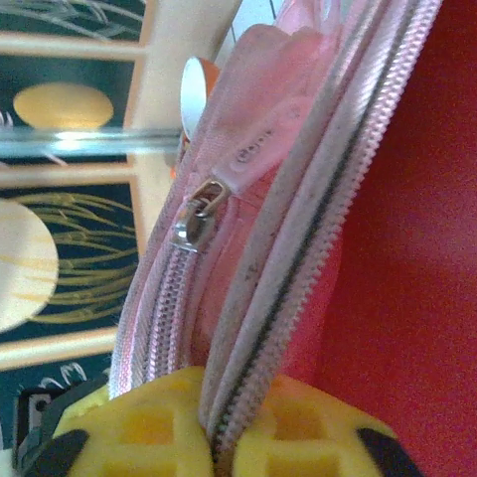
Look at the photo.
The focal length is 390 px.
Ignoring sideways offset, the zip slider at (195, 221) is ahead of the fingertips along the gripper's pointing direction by 1.7 centimeters.
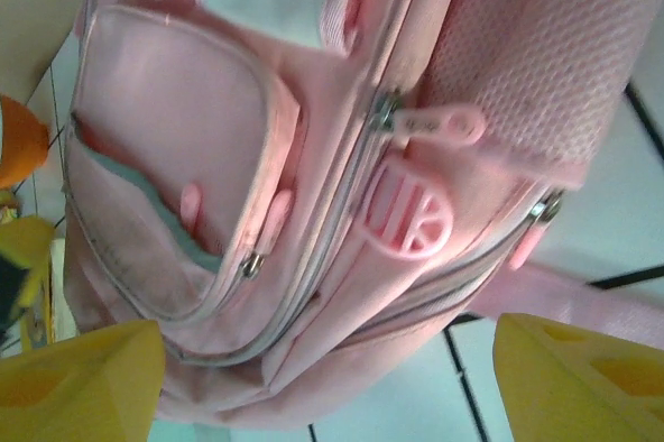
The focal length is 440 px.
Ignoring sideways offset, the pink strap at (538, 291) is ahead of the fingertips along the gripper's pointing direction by 6.3 centimeters.
